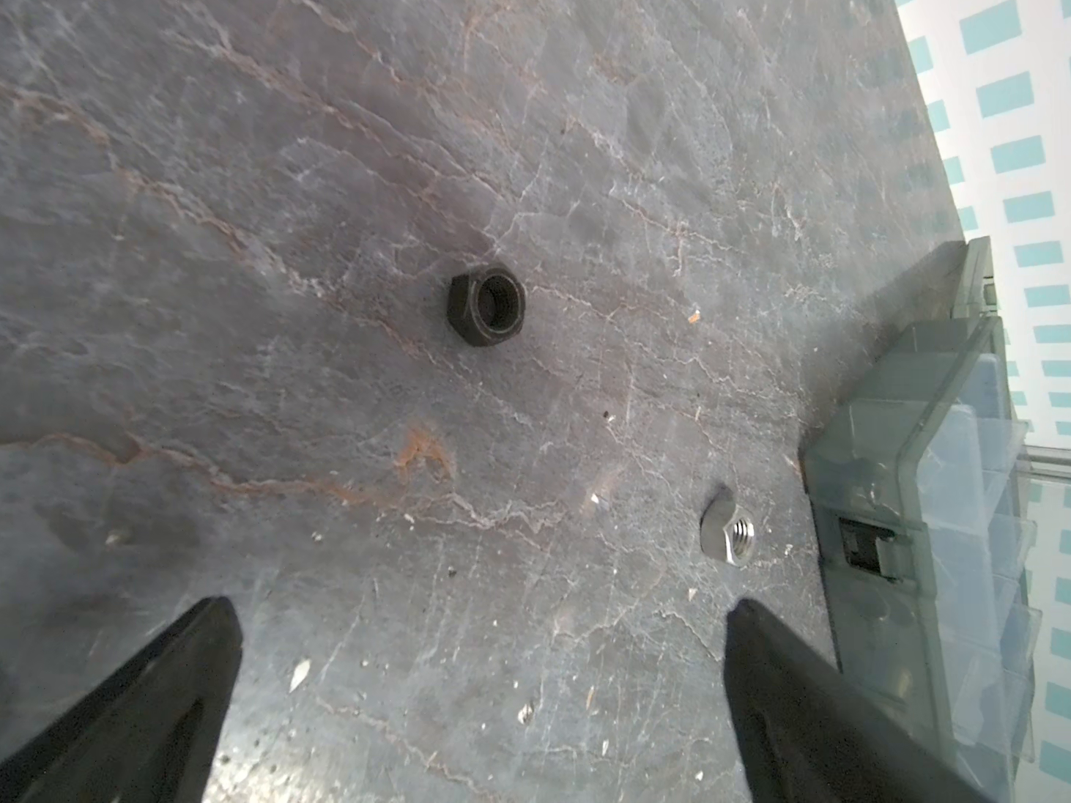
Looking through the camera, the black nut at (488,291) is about 14.8 centimetres away.
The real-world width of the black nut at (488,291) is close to 2.4 centimetres.
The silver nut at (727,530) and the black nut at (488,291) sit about 14.9 centimetres from each other.
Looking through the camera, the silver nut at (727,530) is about 21.0 centimetres away.
